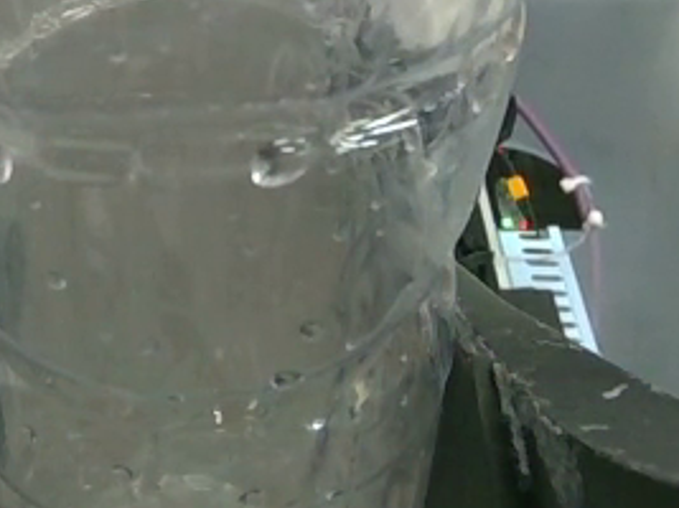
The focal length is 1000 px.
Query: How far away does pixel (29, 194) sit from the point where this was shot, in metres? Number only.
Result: 0.092
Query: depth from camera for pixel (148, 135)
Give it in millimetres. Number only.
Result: 89
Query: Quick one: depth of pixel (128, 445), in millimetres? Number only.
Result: 108
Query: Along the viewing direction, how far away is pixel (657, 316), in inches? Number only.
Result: 24.0
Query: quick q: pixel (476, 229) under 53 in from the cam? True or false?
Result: True
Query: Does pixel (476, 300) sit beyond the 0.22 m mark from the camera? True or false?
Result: False
